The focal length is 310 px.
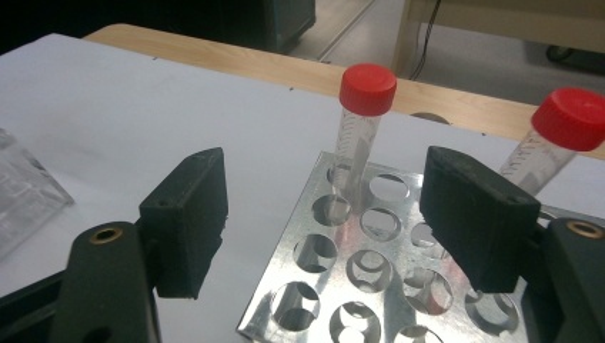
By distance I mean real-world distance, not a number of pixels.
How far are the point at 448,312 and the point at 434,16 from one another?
136.3 cm

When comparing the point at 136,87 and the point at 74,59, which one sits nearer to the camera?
the point at 136,87

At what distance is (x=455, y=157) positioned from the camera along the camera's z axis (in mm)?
90

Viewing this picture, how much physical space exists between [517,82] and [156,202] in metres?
1.97

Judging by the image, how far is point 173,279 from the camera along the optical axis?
7.2 centimetres

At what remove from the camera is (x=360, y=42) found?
6.353 feet

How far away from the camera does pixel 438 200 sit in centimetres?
9.1

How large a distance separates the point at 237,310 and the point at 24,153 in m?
0.17

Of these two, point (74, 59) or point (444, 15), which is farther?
point (444, 15)

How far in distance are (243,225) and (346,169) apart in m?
0.11

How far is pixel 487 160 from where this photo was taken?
26.9cm

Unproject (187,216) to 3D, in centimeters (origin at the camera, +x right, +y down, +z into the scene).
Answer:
(-2.6, 1.0, 7.1)

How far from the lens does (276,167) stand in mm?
269

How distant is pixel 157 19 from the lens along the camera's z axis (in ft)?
3.86

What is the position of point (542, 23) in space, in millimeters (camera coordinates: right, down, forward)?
(892, -546, 1141)

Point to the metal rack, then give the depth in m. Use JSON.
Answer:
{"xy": [280, 275], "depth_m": 0.128}

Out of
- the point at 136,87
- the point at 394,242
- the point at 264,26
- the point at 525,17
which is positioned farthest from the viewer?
the point at 264,26

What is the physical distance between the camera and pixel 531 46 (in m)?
1.87
